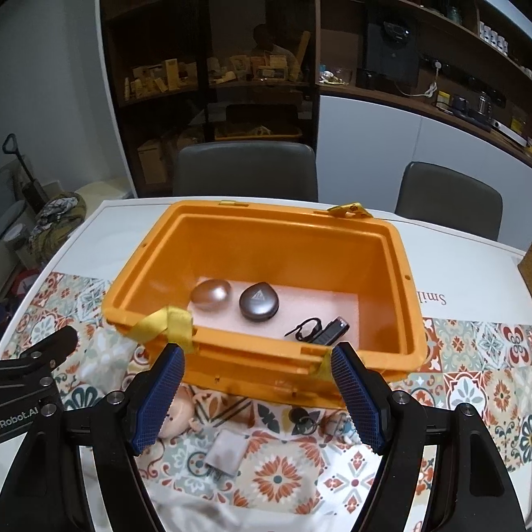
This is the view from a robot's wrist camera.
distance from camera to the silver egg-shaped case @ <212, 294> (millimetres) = 351
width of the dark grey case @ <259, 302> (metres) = 0.05
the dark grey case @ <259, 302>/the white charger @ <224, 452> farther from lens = dark grey case
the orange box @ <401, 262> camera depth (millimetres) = 234
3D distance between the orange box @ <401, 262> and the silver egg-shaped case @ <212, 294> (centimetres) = 25
